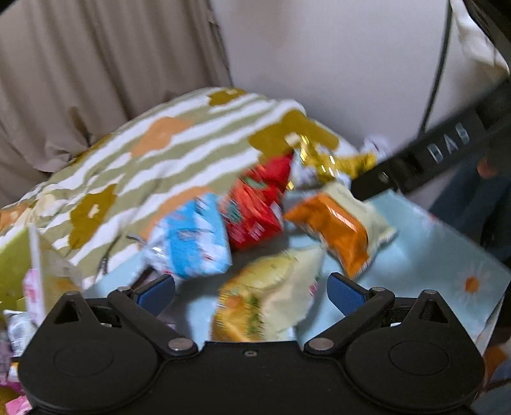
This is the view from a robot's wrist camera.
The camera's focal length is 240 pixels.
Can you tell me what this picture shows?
A black robotic gripper is positioned over several colorful snack packets on a light blue surface, with a striped, patterned cloth and a curtain behind them.

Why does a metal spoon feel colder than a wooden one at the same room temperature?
Metal conducts heat away from your hand faster than wood does.

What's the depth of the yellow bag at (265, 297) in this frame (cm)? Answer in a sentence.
The camera's distance to the yellow bag at (265, 297) comes out to 17.1 centimetres.

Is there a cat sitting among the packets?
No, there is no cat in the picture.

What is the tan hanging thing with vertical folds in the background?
It looks like a curtain.

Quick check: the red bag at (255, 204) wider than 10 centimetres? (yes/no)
No.

